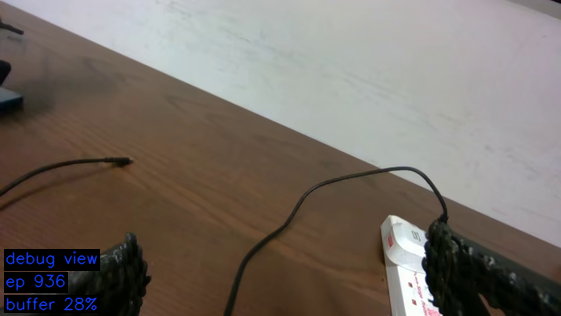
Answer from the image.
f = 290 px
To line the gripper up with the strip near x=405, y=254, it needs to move 14 cm to the right.
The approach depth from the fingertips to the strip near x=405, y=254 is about 18 cm.
